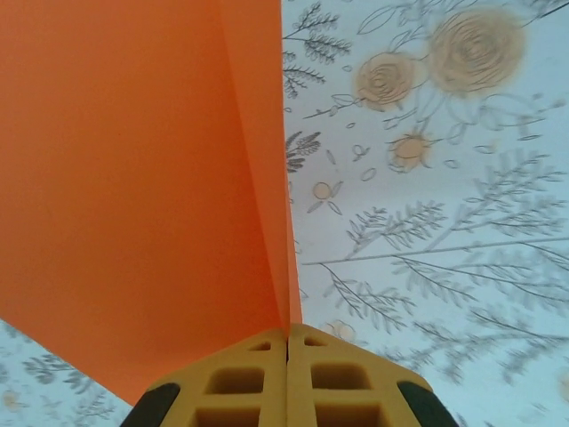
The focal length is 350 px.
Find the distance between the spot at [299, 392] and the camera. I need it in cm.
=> About 6 centimeters.
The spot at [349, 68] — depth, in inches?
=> About 7 inches.
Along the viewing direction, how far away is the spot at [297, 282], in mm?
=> About 194 millimeters.
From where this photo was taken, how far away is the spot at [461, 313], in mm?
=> About 171 millimeters.
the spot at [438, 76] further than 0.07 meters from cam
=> Yes.
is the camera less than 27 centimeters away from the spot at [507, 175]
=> Yes.
